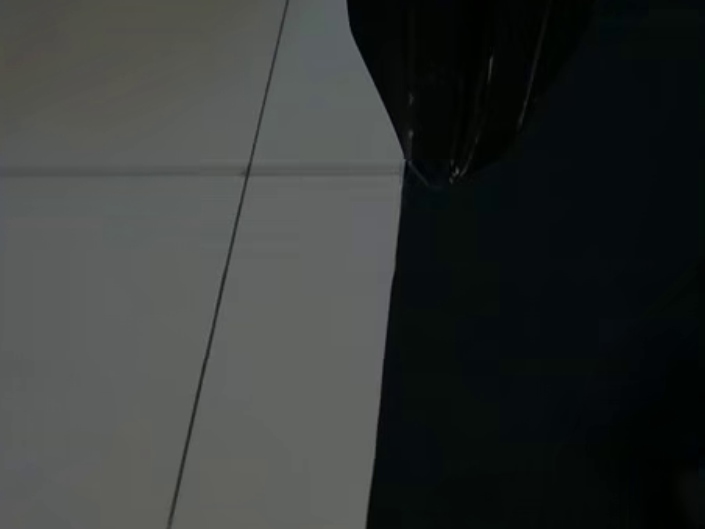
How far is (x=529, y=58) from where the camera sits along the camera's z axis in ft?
0.239

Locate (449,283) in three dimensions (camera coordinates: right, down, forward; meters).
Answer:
(0.097, 0.018, 0.608)

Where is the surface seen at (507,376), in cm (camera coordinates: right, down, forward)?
(14.2, 10.2, 55.9)

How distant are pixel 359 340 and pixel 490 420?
0.147 metres

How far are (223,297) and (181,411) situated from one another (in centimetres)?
12.3

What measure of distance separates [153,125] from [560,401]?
59.4 centimetres

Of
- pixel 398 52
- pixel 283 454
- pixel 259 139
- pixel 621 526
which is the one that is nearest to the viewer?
pixel 398 52

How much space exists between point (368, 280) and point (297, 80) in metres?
0.297

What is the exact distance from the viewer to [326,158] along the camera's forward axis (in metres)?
0.716

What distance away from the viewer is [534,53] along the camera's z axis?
72mm

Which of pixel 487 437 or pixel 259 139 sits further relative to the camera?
pixel 259 139

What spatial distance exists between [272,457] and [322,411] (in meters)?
0.062

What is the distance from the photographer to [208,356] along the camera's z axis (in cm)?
65.2

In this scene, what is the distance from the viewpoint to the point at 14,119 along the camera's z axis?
0.862 meters

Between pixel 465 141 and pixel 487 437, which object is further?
pixel 487 437

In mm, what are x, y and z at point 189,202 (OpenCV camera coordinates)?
(-190, -74, 742)

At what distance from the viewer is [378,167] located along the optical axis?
2.267 ft

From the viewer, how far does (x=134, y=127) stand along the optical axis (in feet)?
2.663

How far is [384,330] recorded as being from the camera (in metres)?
0.608

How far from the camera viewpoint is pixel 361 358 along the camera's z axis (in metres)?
0.605

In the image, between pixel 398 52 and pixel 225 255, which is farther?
pixel 225 255

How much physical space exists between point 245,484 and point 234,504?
0.064 ft

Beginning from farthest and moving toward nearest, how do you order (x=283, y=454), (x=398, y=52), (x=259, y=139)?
(x=259, y=139) > (x=283, y=454) > (x=398, y=52)
